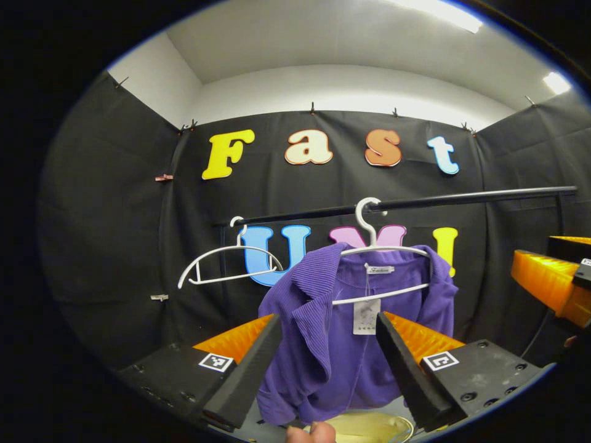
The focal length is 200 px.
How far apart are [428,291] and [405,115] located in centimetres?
126.6

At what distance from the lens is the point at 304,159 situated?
3.046ft

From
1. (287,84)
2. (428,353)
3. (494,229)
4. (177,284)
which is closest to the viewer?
(428,353)

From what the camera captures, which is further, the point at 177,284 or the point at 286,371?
the point at 177,284

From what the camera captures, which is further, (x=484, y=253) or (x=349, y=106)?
(x=349, y=106)

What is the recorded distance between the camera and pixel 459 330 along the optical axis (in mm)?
655

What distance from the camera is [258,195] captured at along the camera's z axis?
3.055ft

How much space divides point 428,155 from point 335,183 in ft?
1.806

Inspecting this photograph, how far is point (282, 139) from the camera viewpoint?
95.5 cm

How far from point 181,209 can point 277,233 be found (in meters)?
0.591

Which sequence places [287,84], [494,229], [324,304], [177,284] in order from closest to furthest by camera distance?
[324,304]
[494,229]
[177,284]
[287,84]

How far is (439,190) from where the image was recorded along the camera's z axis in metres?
0.777

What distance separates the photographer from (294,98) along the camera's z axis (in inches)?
50.37

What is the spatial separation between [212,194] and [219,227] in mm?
413

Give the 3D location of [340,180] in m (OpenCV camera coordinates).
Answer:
(0.206, -0.221, 0.893)

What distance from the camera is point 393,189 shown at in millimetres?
841

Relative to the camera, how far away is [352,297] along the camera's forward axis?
0.324 m

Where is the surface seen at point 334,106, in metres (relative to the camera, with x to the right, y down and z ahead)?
(0.222, -0.876, 1.085)

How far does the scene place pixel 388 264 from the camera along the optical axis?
12.73 inches

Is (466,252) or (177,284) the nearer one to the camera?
(466,252)

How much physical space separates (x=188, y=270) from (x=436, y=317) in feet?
1.892

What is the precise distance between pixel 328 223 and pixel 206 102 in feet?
5.850

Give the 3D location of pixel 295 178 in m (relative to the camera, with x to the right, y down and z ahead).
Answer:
(-0.006, -0.232, 0.922)
